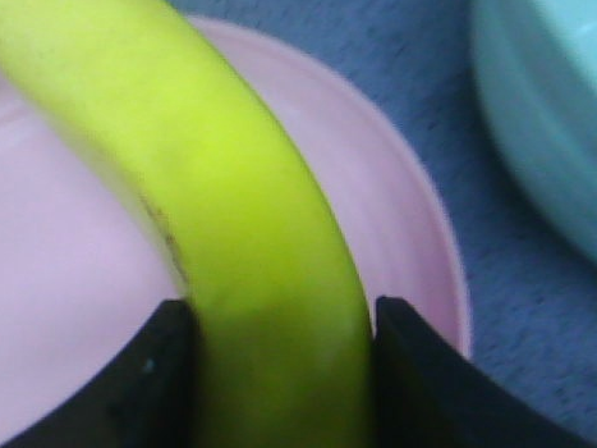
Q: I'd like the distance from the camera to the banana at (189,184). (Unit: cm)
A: 10.3 centimetres
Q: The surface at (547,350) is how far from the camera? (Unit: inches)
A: 8.3 inches
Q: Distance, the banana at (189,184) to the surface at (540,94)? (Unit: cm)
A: 10.2 centimetres
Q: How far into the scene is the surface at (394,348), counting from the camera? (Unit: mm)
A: 99 millimetres
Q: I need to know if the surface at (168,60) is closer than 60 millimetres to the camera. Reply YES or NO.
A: NO
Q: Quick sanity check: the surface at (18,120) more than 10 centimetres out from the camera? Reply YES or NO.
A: YES
